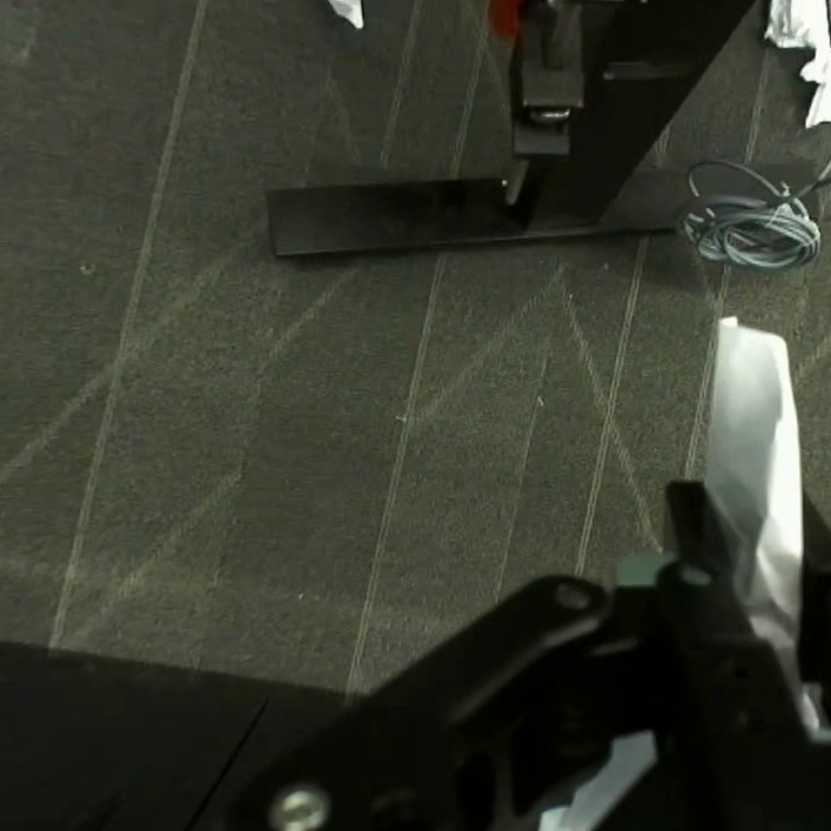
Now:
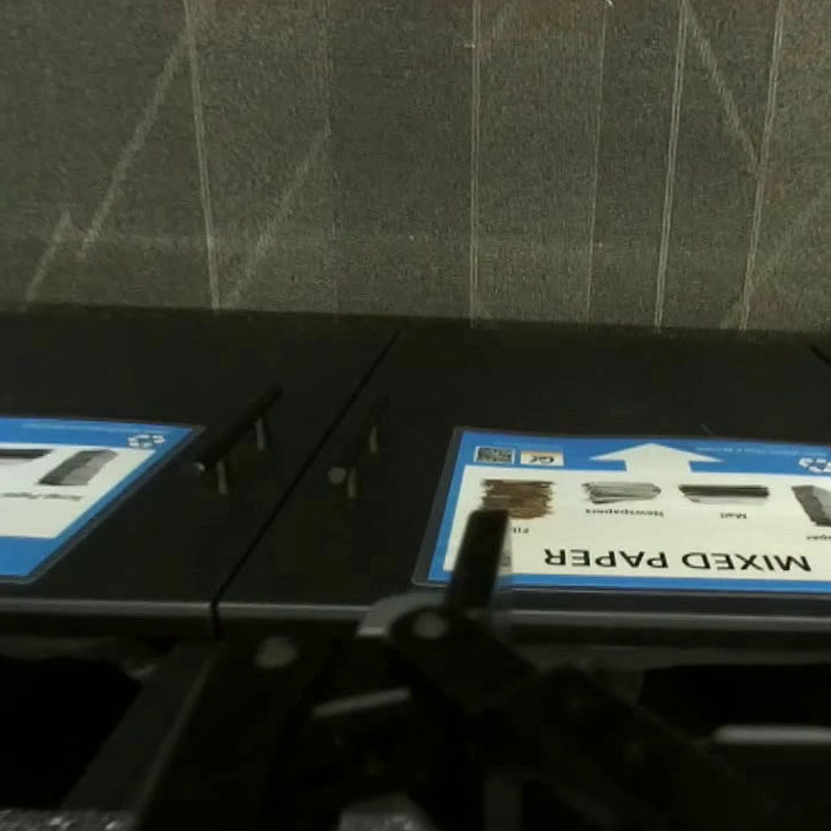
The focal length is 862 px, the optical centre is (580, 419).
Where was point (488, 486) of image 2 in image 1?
out of view
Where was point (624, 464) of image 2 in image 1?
out of view
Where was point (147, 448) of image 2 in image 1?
out of view
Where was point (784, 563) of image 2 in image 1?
out of view
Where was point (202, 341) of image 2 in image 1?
[27, 700]
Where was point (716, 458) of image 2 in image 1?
out of view
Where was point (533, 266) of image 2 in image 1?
[425, 641]
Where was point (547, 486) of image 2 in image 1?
out of view
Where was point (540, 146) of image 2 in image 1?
[453, 521]
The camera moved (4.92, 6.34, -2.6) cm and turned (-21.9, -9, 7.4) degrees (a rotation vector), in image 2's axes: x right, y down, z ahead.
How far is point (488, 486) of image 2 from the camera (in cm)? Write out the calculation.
Same point in image 1: out of view, so can't triangulate
Depth by eye ≈ 56.0 cm
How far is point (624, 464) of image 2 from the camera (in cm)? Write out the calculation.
Same point in image 1: out of view, so can't triangulate
Depth by eye ≈ 60.2 cm
